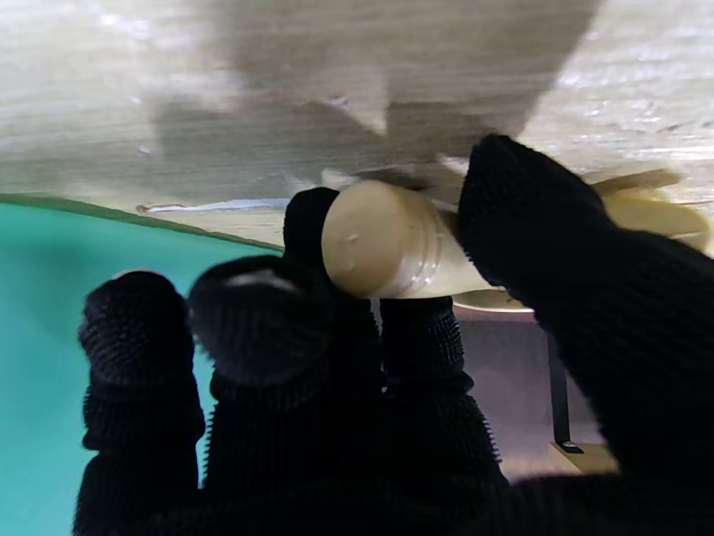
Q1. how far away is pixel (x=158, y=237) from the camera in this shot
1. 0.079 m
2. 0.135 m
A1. 2

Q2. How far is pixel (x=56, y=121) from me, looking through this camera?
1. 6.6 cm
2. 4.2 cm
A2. 1

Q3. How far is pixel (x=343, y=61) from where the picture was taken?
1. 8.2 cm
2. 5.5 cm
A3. 2

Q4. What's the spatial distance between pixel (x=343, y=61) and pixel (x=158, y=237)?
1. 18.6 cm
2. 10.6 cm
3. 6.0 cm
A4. 2

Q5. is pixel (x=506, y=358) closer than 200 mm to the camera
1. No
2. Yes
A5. 1

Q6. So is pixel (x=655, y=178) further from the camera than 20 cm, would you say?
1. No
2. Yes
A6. 1

